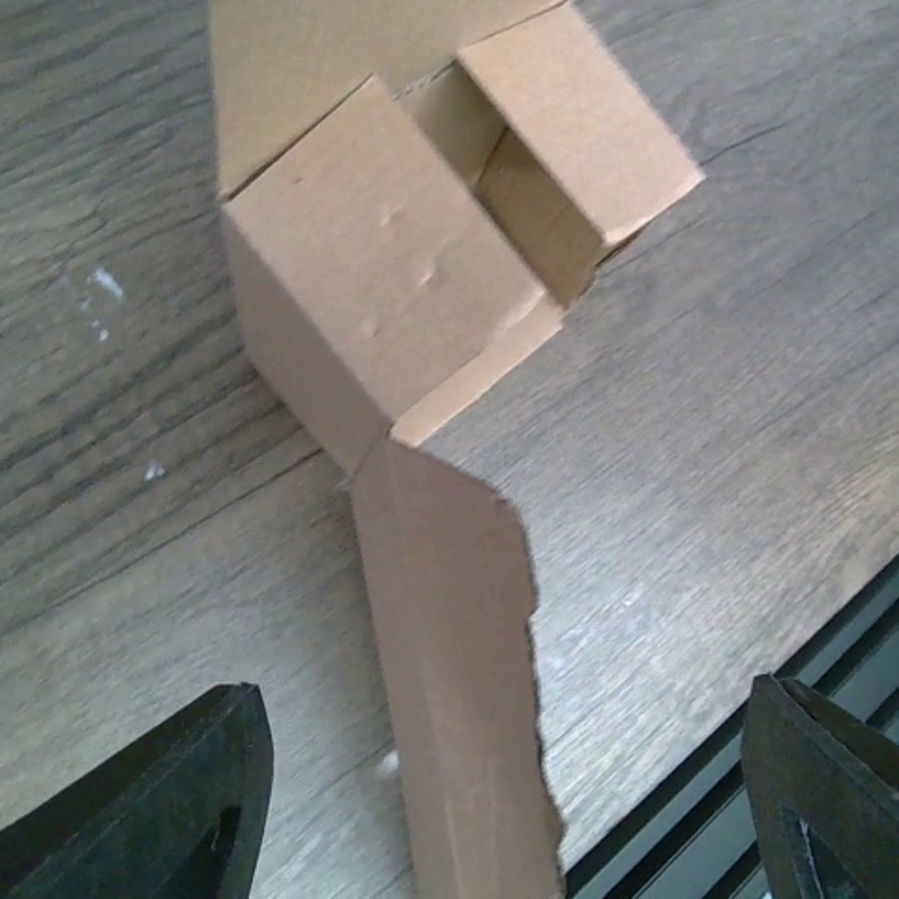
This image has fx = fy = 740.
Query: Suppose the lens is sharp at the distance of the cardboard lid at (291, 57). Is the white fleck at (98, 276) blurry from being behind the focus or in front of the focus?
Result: Behind the focus.
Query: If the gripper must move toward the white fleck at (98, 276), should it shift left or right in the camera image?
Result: Left.
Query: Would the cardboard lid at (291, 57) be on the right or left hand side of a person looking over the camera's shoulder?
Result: Left.
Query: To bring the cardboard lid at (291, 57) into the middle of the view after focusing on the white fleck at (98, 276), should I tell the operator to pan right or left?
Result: Right.
